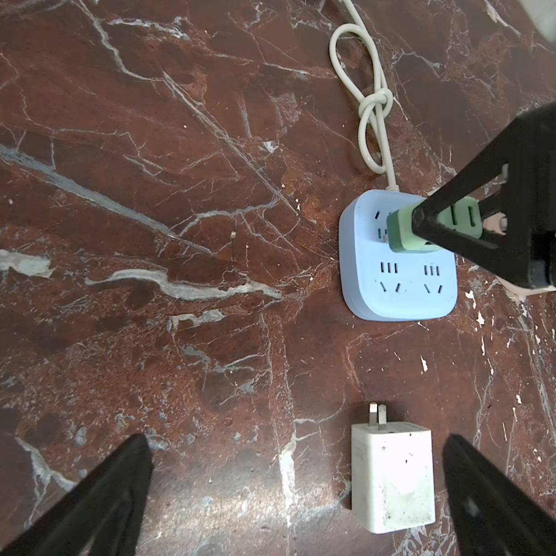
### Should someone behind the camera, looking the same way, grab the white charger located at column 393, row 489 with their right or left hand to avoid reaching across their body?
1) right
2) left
1

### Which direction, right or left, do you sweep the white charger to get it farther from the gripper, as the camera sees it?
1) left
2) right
2

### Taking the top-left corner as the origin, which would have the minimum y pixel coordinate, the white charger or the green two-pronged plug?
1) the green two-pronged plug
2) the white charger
1

